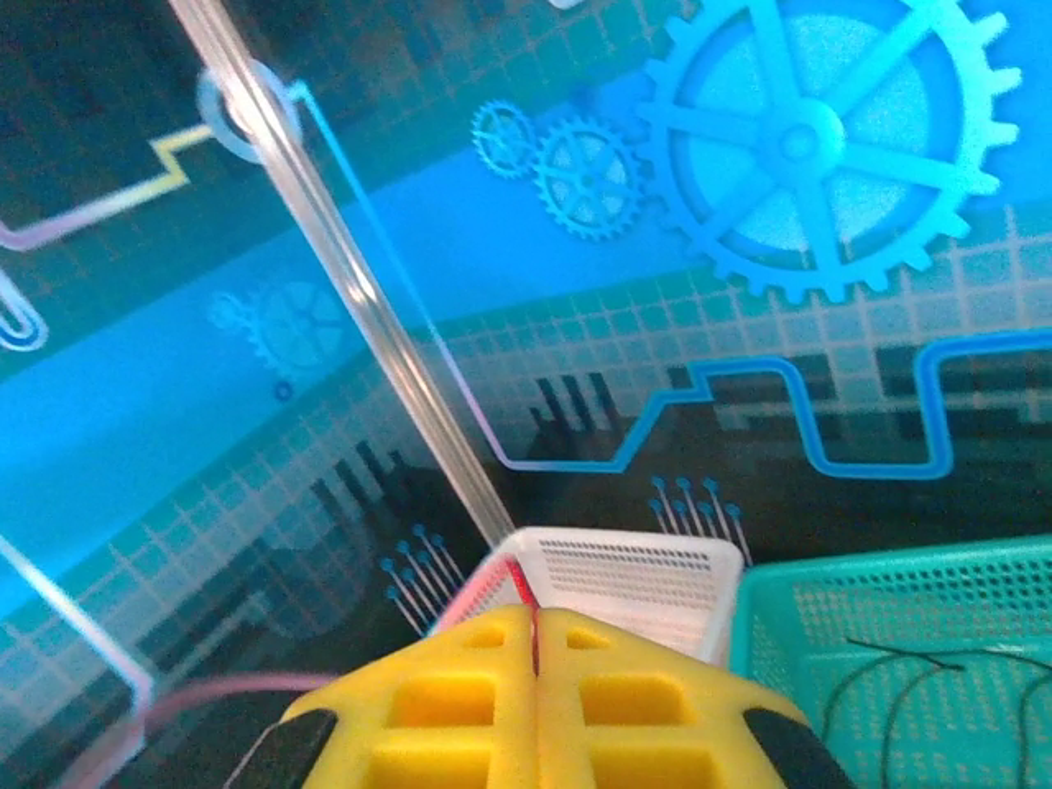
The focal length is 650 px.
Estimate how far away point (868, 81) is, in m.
0.47
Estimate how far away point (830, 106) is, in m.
0.49
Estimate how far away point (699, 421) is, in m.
0.74
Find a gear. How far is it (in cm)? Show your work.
Location: (816, 155)
Endpoints: (641, 151), (985, 151)
Span in pixels = 985 - 641 = 344 px
Physical span ~ 26.7 cm
Distance = focal length * physical span / span in pixels = 650 * 26.7 / 344 = 50.5 cm
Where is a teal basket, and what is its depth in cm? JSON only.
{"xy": [911, 656], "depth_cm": 62.2}
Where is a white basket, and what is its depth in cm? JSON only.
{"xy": [663, 587], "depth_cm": 79.2}
